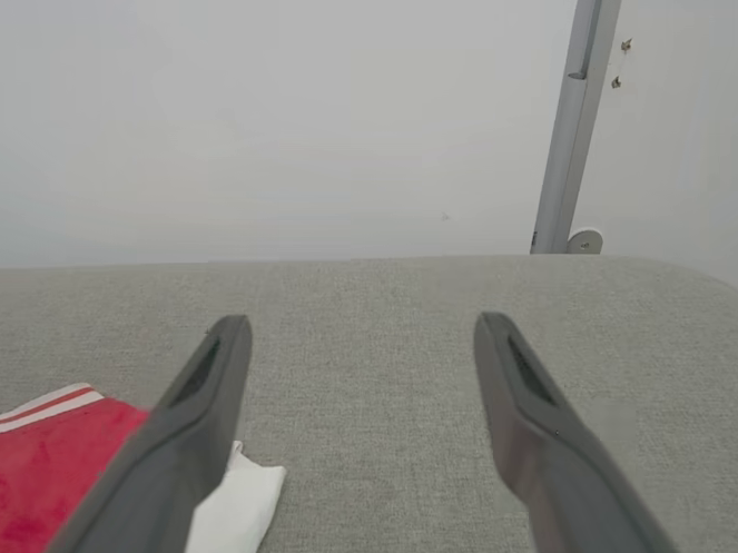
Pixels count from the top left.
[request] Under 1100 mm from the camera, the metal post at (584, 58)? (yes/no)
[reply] yes
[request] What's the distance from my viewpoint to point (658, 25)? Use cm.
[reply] The depth is 56.1 cm.
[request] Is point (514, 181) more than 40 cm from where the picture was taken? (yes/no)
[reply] yes
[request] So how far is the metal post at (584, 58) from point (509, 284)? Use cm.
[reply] About 28.3 cm, straight-line.
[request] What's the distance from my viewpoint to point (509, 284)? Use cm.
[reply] I'd say 43.5 cm.
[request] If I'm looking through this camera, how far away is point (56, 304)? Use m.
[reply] Estimated at 0.397 m.
